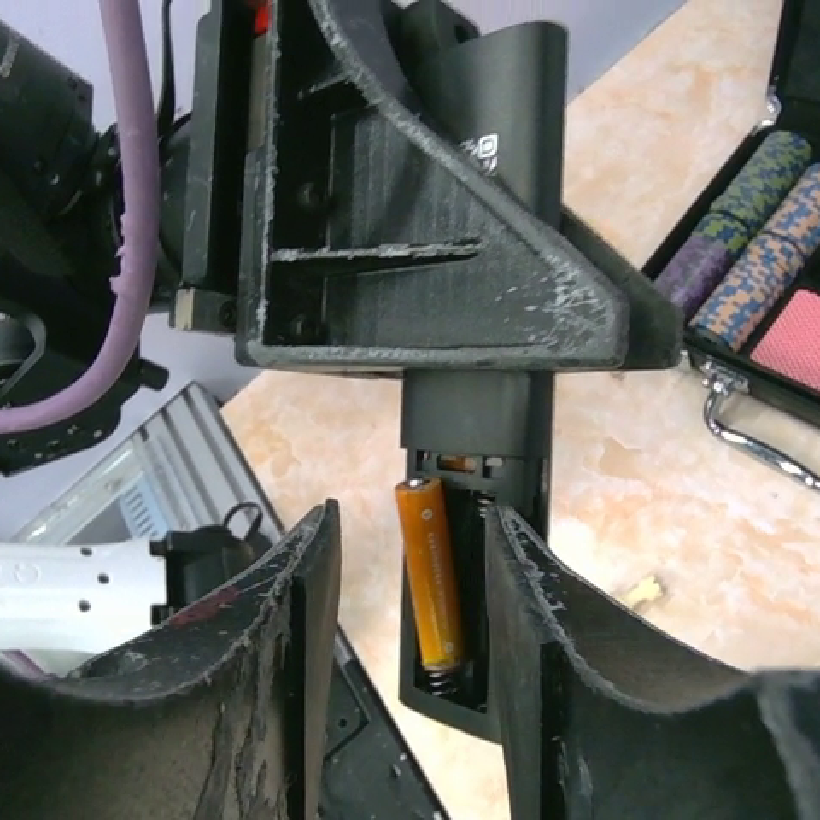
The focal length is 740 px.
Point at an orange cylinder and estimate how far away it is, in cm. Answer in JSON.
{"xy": [419, 494], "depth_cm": 15.3}
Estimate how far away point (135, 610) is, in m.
0.434
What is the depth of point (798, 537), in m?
0.468
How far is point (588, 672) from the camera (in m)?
0.068
